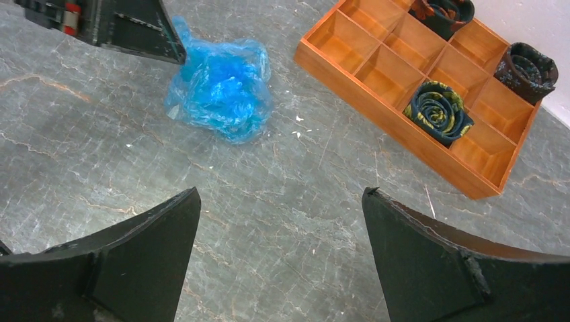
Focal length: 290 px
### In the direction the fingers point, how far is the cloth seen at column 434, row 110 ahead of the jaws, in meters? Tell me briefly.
0.241m in the pointing direction.

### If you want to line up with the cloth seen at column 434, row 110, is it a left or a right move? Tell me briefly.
Right for the cloth seen at column 434, row 110.

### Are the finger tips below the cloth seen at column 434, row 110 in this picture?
Yes.

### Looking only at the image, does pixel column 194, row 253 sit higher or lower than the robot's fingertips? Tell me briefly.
In the image, pixel column 194, row 253 appears lower than the robot's fingertips.

